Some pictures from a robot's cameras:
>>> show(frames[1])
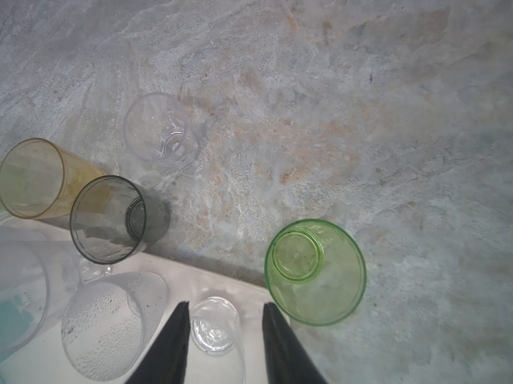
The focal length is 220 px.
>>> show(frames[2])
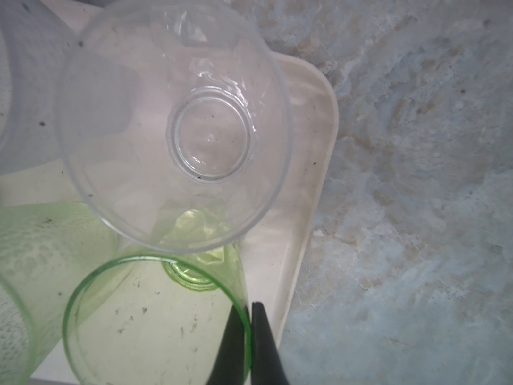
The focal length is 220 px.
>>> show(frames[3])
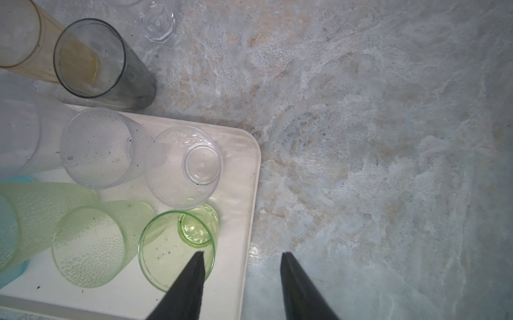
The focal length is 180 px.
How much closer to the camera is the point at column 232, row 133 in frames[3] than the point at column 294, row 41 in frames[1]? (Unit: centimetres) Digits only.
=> 3.7
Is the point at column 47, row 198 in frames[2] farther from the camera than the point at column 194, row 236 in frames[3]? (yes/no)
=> no
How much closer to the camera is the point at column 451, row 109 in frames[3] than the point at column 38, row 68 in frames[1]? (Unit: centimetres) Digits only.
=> 3.7
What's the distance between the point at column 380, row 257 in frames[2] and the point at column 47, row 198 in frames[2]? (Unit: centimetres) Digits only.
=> 24.7
